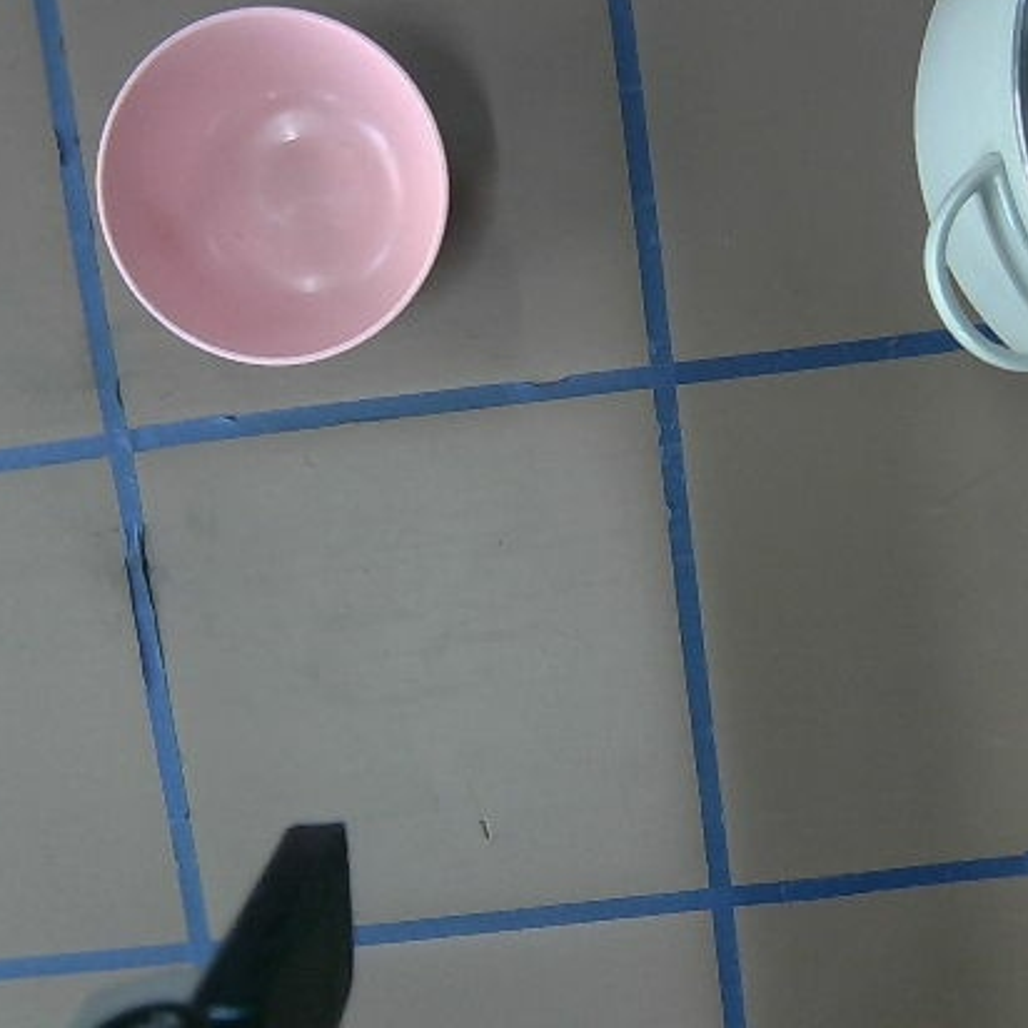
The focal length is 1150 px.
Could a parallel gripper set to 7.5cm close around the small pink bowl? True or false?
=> false
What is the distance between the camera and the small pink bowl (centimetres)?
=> The camera is 48.5cm from the small pink bowl.
